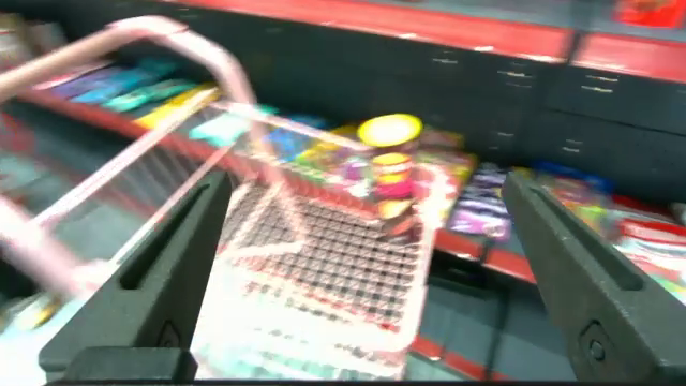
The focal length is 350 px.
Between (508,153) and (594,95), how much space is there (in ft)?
0.708

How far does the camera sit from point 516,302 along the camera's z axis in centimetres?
102.3

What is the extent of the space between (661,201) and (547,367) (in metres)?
0.491

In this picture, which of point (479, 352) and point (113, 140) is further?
point (113, 140)

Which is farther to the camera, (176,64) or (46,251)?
(176,64)

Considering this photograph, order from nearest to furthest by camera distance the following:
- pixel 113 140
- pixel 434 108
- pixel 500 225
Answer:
1. pixel 500 225
2. pixel 434 108
3. pixel 113 140

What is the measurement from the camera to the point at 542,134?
80.9 centimetres

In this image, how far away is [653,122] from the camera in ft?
2.296

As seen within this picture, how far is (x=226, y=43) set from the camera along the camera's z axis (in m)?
1.042

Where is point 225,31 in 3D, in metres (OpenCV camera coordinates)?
(-0.347, -0.489, 1.016)

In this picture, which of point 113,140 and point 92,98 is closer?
point 92,98

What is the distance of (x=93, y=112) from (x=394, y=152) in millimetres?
1172

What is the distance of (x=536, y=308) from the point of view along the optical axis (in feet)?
3.306

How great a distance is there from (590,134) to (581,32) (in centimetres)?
43.8

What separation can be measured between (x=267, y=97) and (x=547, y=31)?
847 mm

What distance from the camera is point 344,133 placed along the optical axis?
3.209 ft

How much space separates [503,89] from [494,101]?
0.107 feet

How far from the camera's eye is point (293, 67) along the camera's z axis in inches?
39.18

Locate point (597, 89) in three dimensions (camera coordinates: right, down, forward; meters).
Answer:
(0.513, -0.221, 0.703)

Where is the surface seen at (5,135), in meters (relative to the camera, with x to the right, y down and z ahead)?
(-1.864, -0.348, 1.904)

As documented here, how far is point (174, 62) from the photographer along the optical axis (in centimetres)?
121.2

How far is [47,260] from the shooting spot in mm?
378

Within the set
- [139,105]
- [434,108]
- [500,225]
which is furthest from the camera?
[139,105]
